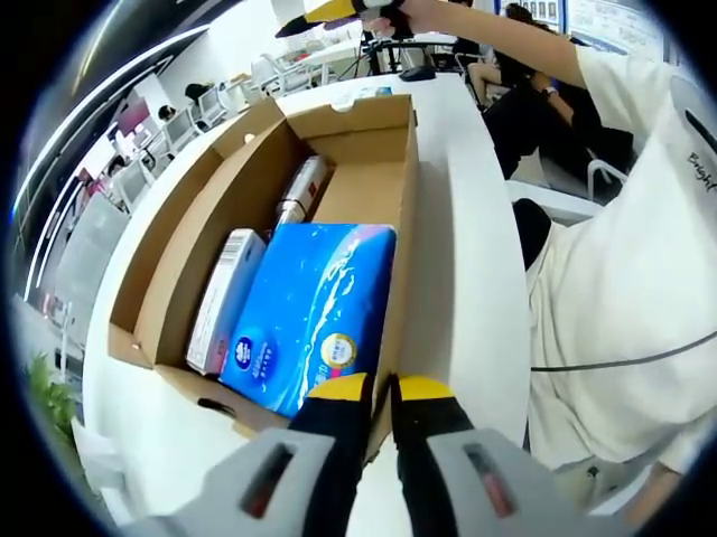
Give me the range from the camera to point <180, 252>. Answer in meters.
about 0.159 m
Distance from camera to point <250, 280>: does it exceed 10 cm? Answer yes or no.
yes
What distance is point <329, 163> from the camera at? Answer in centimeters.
about 28.5 cm
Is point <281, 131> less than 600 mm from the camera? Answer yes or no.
yes
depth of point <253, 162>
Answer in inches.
about 7.7 in
